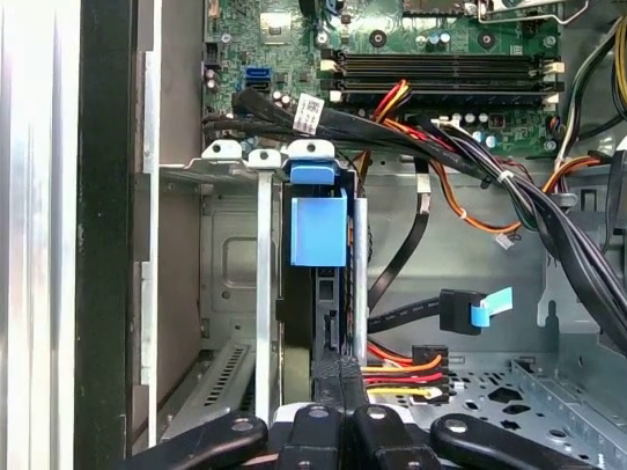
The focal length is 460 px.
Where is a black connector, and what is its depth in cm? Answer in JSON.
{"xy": [456, 302], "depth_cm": 15.9}
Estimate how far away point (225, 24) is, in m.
0.318
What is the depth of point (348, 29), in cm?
31.7
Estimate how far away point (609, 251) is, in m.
0.316
